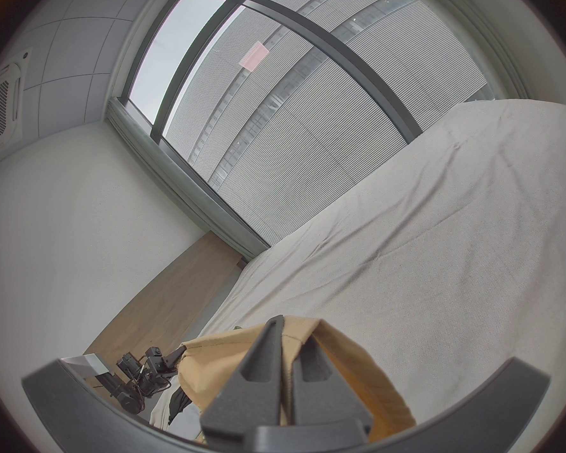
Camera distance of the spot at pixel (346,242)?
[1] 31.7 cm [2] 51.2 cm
[2]
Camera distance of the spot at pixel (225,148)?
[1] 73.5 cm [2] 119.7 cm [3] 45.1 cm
[2]
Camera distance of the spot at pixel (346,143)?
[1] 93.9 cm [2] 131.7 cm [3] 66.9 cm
[1]
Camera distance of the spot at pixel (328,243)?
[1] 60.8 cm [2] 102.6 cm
[1]
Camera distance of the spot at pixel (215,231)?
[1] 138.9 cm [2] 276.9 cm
[1]
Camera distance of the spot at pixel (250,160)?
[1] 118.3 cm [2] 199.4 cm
[1]
